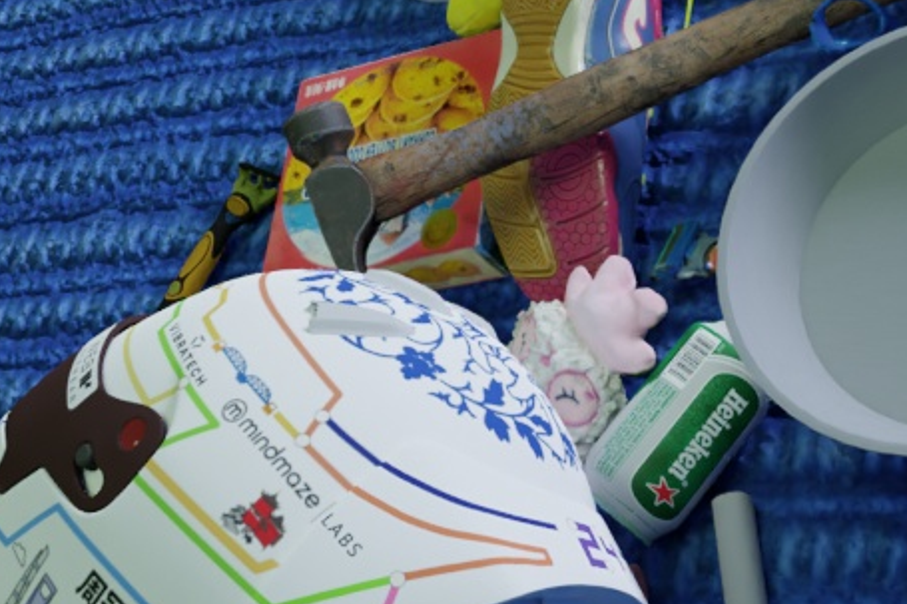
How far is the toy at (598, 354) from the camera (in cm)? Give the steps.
Endpoints: (550, 405), (665, 299)
Real size ≈ 7.5 cm
Size in the image = √((665 - 550)² + (405 - 299)²) = 156 px
Focal length ≈ 1830 px
Depth = focal length · real size / size in the image = 1830 · 7.5 / 156 = 88.0 cm
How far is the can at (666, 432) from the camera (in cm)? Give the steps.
Endpoints: (737, 350), (604, 511)
Real size ≈ 9.6 cm
Size in the image = √((737 - 604)² + (511 - 350)²) = 209 px
Depth = focal length · real size / size in the image = 1830 · 9.6 / 209 = 84.1 cm
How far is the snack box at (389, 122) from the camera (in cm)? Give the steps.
Endpoints: (447, 40), (445, 287)
Real size ≈ 13.8 cm
Size in the image = √((447 - 445)² + (287 - 40)²) = 247 px
Depth = focal length · real size / size in the image = 1830 · 13.8 / 247 = 102.2 cm
